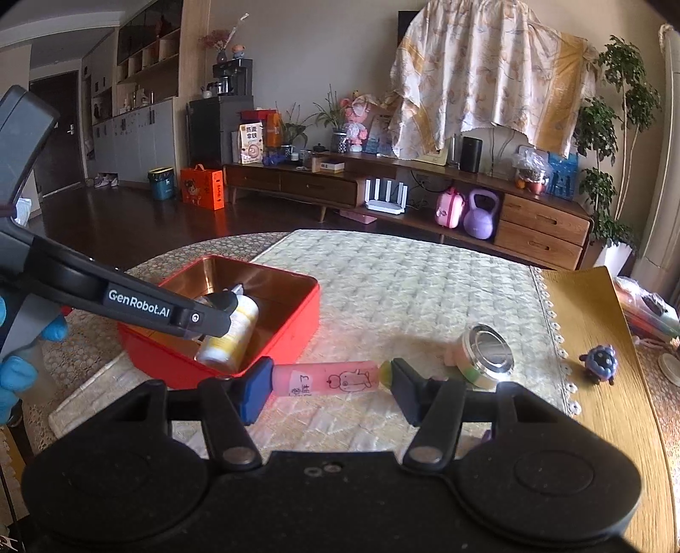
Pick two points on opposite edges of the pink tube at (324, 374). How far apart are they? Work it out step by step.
True size: about 1.4 cm
Edge pixels: (324, 362), (325, 394)
Apparent size = sqrt((325 - 324)^2 + (394 - 362)^2) = 32 px
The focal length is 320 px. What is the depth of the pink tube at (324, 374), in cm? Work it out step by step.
Distance from the camera = focal length * true size / apparent size = 320 * 1.4 / 32 = 14.0 cm
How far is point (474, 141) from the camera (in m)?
1.566
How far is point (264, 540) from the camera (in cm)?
3.5
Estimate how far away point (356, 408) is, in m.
0.297
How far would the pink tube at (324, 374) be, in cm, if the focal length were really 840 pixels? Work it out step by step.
Distance from the camera = focal length * true size / apparent size = 840 * 1.4 / 32 = 36.8 cm
